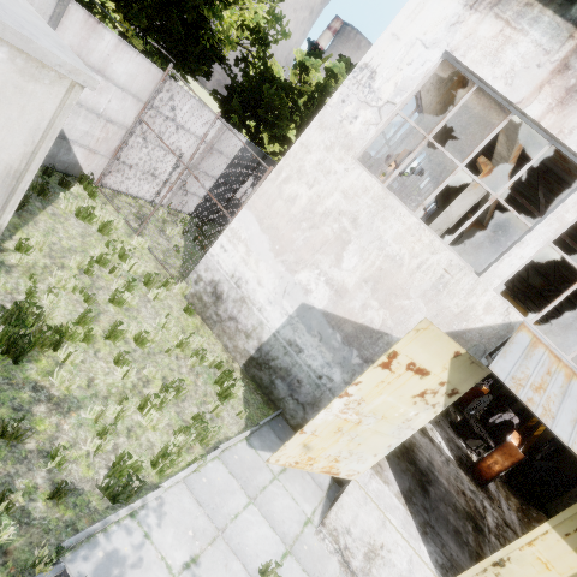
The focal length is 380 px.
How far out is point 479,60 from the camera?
25.6 feet

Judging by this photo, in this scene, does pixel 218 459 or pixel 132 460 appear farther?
pixel 218 459

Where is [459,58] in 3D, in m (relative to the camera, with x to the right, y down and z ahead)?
(3.37, -4.46, 7.93)

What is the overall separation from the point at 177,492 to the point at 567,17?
412 inches

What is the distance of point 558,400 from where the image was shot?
6.08 meters

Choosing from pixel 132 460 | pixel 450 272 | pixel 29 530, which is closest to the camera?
pixel 29 530

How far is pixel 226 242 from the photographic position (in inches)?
391

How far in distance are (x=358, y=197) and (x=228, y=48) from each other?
10.6 meters

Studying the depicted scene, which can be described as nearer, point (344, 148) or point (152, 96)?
point (344, 148)

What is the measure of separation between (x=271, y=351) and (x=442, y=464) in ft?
28.7

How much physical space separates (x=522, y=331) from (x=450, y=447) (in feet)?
35.3

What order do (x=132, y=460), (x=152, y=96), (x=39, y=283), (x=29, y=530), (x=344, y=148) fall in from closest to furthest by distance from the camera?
(x=29, y=530) → (x=132, y=460) → (x=39, y=283) → (x=344, y=148) → (x=152, y=96)

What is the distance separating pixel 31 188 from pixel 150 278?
3.27 meters

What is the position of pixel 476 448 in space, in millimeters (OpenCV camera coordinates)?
(9103, 7809, 17623)

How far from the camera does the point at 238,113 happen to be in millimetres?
17071

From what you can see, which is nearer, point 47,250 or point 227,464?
point 227,464

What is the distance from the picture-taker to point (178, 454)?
607cm

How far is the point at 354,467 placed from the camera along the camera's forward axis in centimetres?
794

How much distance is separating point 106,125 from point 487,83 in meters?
9.32

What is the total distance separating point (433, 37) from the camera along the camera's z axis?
815 centimetres

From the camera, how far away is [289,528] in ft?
21.3

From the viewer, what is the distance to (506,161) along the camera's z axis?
34.3 ft

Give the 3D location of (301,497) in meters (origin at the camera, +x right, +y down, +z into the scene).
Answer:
(0.26, 4.22, 7.36)
